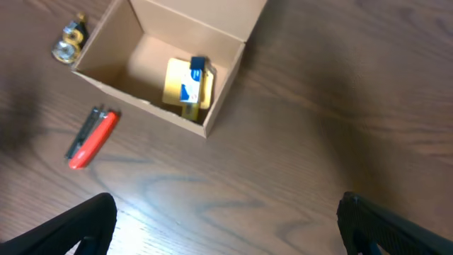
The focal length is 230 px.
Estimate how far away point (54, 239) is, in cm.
6.4
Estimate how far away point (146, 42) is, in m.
0.42
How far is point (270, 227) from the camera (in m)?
0.37
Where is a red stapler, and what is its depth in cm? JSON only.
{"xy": [101, 121], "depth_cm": 37.0}
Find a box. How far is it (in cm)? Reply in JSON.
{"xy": [150, 31], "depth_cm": 40.6}
